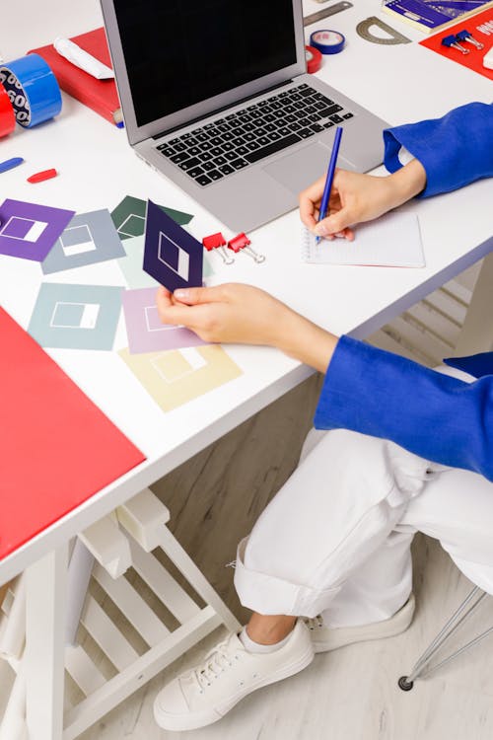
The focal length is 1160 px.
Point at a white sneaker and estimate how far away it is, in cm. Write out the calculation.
Location: (229, 681)
Edges: (154, 716), (310, 639)
Span in pixels = sqrt((310 - 154)**2 + (716 - 639)**2) = 174 px
True span ~ 25.0 cm
Depth = focal length * true span / span in pixels = 1160 * 25.0 / 174 = 166.7 cm
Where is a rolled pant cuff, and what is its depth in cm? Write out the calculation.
Location: (278, 592)
Edges: (235, 578), (326, 608)
Span in pixels = sqrt((326 - 235)**2 + (608 - 578)**2) = 96 px
True span ~ 12.8 cm
Depth = focal length * true span / span in pixels = 1160 * 12.8 / 96 = 154.7 cm
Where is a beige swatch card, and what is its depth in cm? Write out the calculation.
Location: (181, 373)
Edges: (135, 375), (241, 370)
Span in pixels = sqrt((241 - 135)**2 + (375 - 370)**2) = 106 px
True span ~ 11.8 cm
Depth = focal length * true span / span in pixels = 1160 * 11.8 / 106 = 129.1 cm
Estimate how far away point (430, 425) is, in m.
1.269
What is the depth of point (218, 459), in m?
2.061
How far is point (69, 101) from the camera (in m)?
1.640
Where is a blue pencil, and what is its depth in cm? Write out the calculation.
Location: (329, 178)
Edges: (316, 243), (339, 126)
Span in pixels = sqrt((339 - 316)**2 + (243 - 126)**2) = 119 px
True span ~ 14.7 cm
Depth = focal length * true span / span in pixels = 1160 * 14.7 / 119 = 143.3 cm
